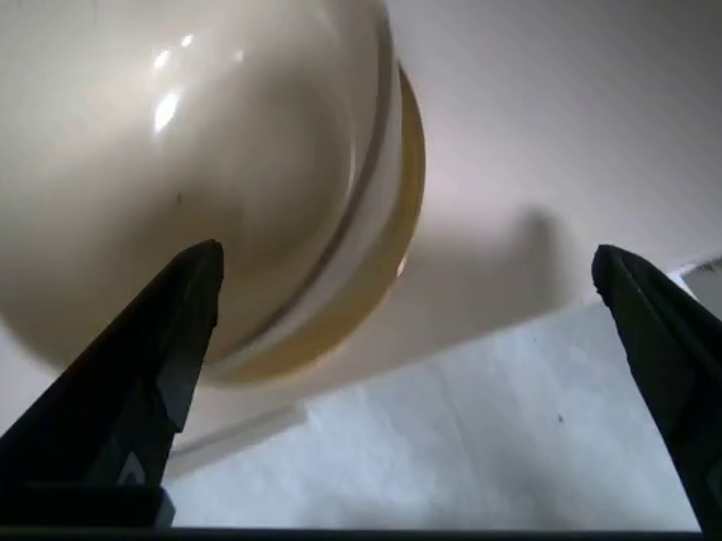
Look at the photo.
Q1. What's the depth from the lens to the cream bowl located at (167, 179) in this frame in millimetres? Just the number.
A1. 177

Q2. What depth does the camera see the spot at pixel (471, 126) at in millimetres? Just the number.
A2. 169

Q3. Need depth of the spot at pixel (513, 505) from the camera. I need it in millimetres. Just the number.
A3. 522

